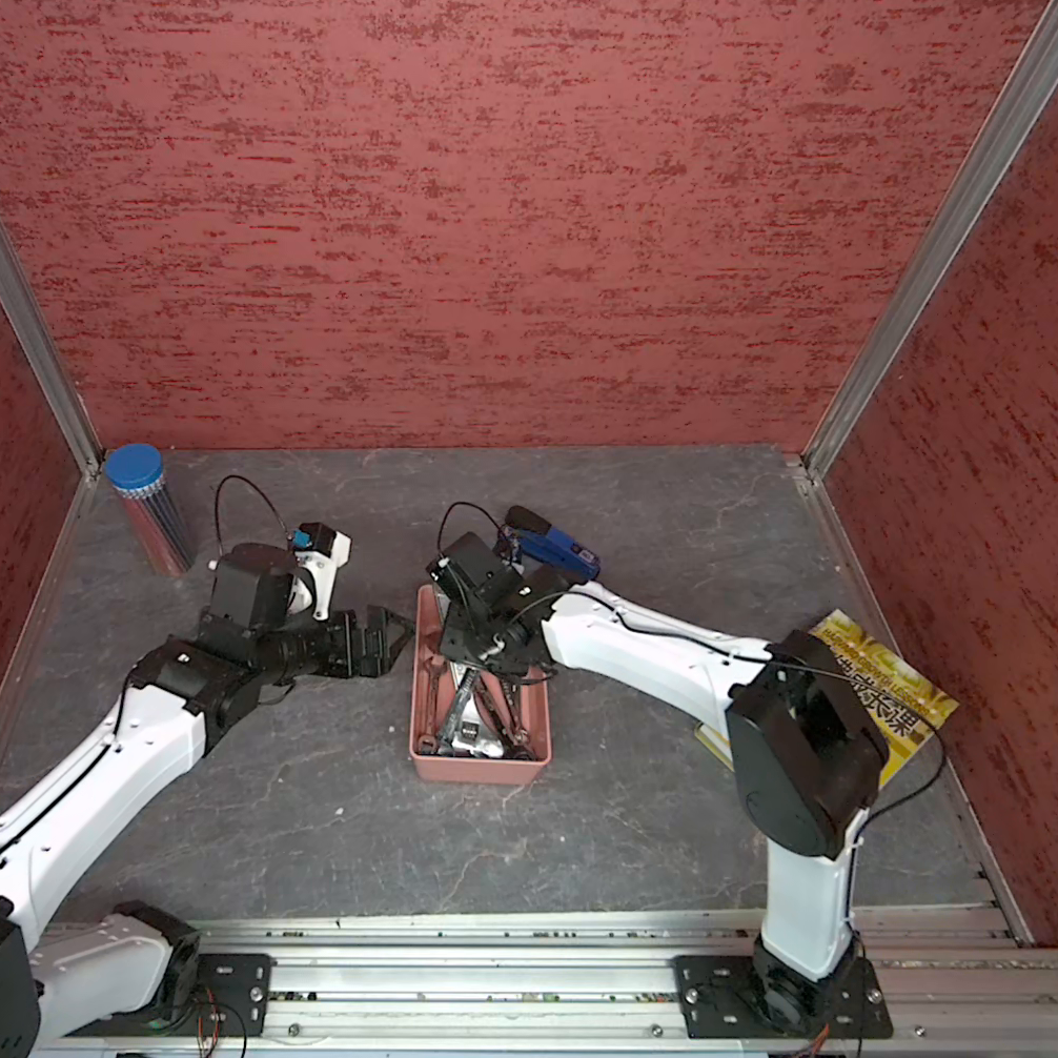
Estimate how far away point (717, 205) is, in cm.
94.2
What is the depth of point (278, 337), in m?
1.093
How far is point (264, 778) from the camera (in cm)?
89.8
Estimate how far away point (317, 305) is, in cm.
105.2
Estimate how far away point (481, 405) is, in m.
1.202
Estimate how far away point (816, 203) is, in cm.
93.9
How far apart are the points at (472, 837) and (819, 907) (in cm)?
37.6
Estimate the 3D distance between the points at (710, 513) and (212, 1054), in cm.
93.7
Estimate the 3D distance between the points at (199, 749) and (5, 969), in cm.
18.6
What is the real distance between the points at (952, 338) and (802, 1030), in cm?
82.1
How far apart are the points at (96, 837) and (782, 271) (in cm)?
102.3
